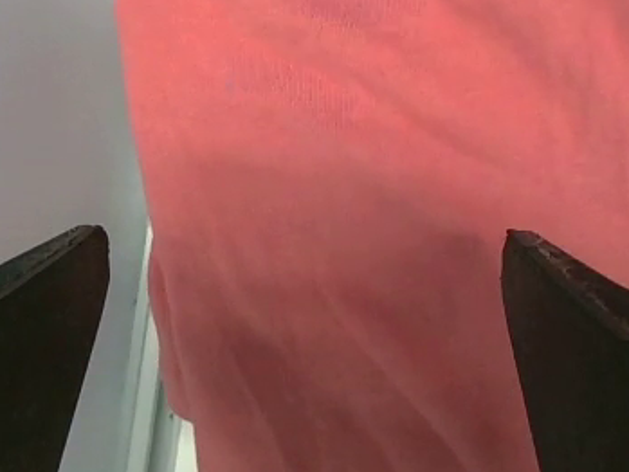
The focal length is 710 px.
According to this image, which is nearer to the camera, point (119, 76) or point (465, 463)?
point (465, 463)

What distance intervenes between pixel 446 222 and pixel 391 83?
39 mm

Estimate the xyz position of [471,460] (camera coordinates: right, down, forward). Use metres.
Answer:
(0.038, 0.054, 0.176)

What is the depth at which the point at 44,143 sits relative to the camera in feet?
0.85

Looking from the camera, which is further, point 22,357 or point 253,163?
point 253,163

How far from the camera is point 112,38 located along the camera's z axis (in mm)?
292

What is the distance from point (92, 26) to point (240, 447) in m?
0.18

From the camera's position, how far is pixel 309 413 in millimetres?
180

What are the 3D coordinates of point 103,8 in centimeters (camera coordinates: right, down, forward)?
(-8.6, -9.3, 28.1)

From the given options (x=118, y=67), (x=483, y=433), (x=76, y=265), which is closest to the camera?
(x=76, y=265)

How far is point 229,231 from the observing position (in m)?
0.18

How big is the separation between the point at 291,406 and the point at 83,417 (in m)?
0.16

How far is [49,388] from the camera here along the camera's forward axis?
12.6cm

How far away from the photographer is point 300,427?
181mm

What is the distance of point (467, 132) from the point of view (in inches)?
7.13

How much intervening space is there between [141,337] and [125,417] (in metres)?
0.04

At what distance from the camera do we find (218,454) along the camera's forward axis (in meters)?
0.18

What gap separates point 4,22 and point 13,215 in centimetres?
6.6

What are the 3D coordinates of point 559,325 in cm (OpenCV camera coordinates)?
(3.9, 1.4, 11.3)

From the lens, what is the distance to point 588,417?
0.334 ft

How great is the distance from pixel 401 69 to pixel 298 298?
65mm

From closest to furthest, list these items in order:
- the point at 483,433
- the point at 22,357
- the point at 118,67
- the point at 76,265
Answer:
the point at 22,357 → the point at 76,265 → the point at 483,433 → the point at 118,67

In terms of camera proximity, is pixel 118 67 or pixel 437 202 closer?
pixel 437 202
